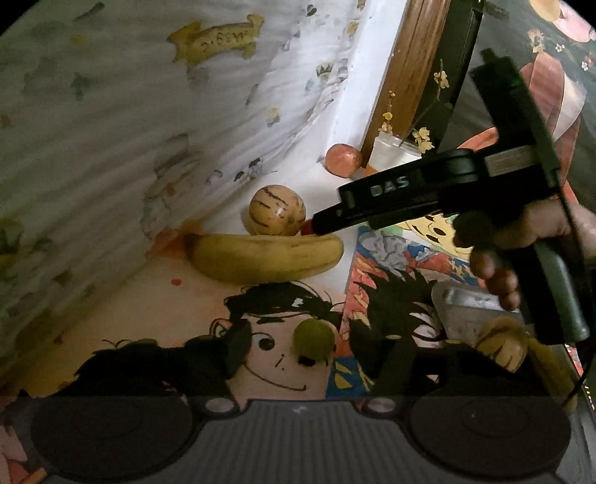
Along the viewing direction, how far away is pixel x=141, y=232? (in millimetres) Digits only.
128

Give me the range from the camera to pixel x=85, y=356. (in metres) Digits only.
0.108

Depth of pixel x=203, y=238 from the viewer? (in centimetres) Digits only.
19.0

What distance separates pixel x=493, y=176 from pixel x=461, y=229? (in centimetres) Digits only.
5.6

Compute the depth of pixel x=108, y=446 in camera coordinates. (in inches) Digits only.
1.4

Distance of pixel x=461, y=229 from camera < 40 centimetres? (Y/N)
Y

